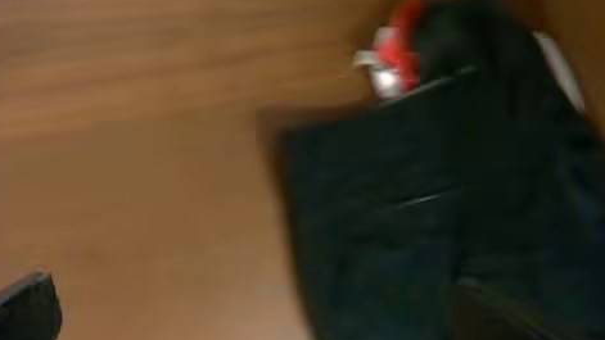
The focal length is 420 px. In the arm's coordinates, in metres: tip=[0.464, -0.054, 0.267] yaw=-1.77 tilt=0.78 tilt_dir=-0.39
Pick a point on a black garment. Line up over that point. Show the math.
Black garment: pixel (454, 186)
Spot straight below the gripper: (191, 292)
Error right in the picture: about 0.245 m
Error up in the picture: about 0.099 m
Picture right, in the arm's axes = (cos(yaw), sin(yaw)) = (cos(-1.77), sin(-1.77)) = (-0.198, -0.980)
Picture up, in the arm's axes = (-sin(yaw), cos(yaw)) = (0.980, -0.198)
Move = error right * picture right + error up * picture up = 0.245 * (-0.198, -0.980) + 0.099 * (0.980, -0.198) = (0.049, -0.260) m
Goal = tip + move = (0.464, -0.054) + (0.049, -0.260) = (0.513, -0.314) m
Length of the move = sqrt(0.049^2 + (-0.260)^2) = 0.265 m
Lined up before the move (within 0.02 m)? 0.265 >= 0.02, so no
